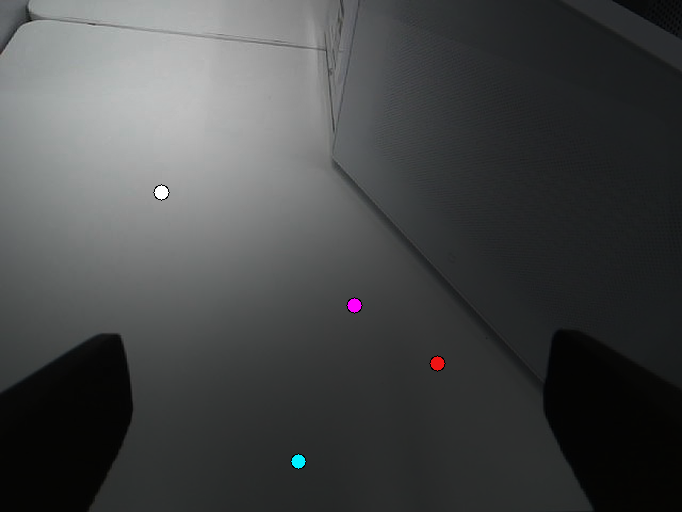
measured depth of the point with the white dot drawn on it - 0.361m
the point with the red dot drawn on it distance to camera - 0.308m
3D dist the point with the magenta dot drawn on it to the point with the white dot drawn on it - 0.127m
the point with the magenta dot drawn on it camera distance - 0.325m
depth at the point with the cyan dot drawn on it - 0.261m
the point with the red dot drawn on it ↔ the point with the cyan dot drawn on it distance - 0.084m
